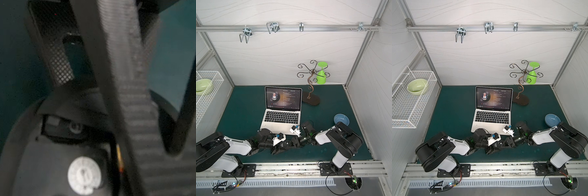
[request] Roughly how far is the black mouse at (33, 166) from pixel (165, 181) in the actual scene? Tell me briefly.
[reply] The segment joining the black mouse at (33, 166) and pixel (165, 181) has a length of 35mm.
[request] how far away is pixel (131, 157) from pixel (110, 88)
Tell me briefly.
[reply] A straight line from pixel (110, 88) to pixel (131, 157) would be 17mm long.
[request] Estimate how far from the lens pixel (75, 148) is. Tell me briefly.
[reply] Measured from the camera, pixel (75, 148) is 77mm away.
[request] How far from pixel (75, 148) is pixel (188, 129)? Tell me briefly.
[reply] The 3D distance between pixel (188, 129) and pixel (75, 148) comes to 31mm.
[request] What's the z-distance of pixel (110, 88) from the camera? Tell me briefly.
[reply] From the lens, pixel (110, 88) is about 66mm away.
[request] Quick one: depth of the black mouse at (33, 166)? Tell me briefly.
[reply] Relative to the camera, the black mouse at (33, 166) sits at a depth of 73mm.
